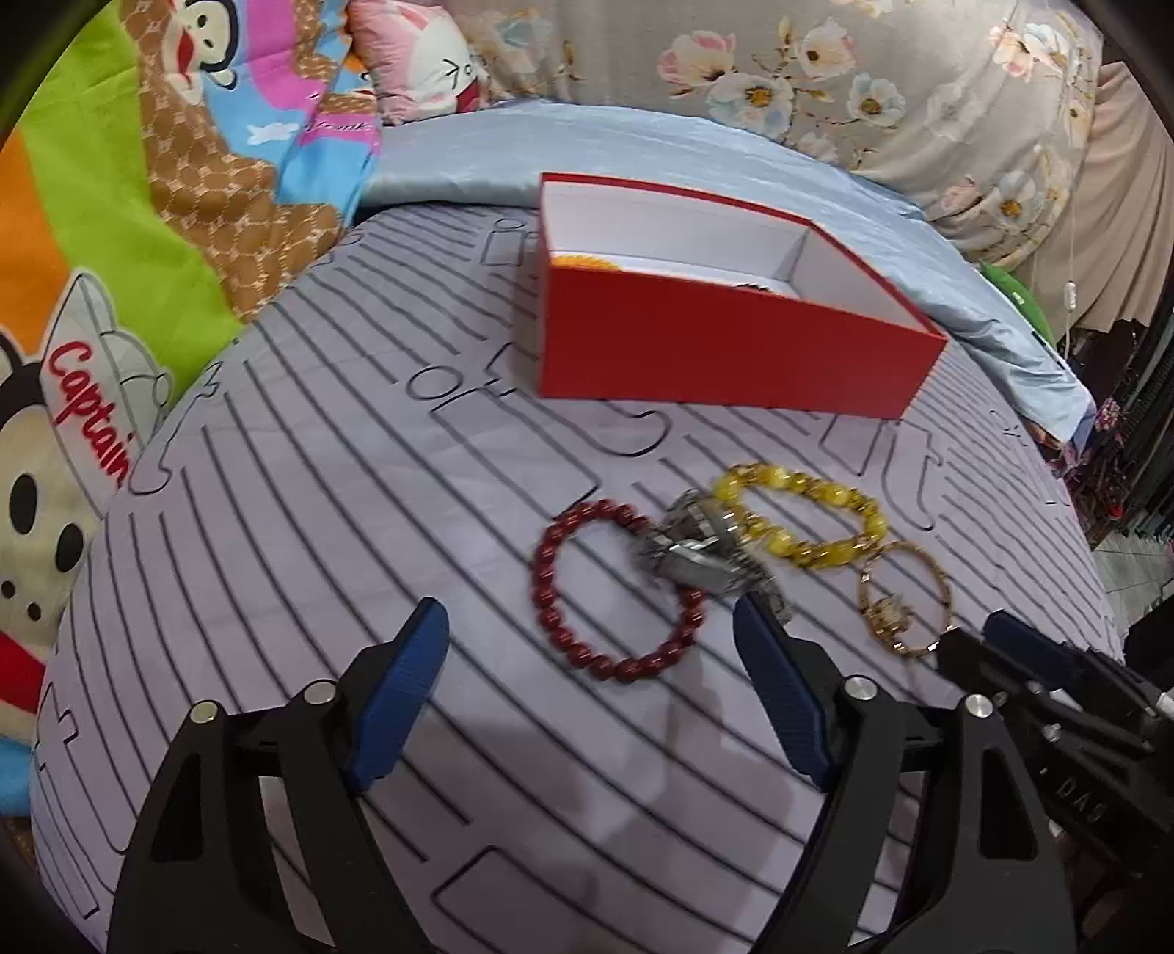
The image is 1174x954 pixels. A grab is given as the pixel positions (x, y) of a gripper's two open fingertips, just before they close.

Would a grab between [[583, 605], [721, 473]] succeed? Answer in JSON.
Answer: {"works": true}

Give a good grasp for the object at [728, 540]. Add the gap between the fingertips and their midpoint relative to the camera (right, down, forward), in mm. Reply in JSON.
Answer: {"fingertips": [[650, 623], [737, 506]], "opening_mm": 63, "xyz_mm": [40, 29, 155]}

